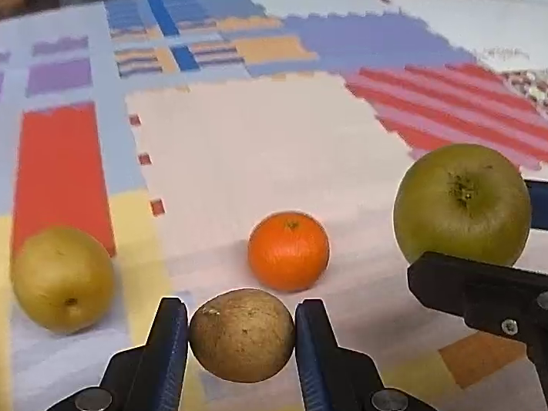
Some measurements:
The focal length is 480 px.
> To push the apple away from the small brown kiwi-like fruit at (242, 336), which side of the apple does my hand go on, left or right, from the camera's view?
Left.
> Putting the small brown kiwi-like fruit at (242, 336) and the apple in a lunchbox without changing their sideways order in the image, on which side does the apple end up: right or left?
Right.
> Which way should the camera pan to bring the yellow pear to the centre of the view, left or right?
Left.
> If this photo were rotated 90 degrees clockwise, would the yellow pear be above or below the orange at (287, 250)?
Above.
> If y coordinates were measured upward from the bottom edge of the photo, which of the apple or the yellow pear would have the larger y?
The apple.
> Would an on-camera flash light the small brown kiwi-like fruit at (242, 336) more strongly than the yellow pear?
Yes.
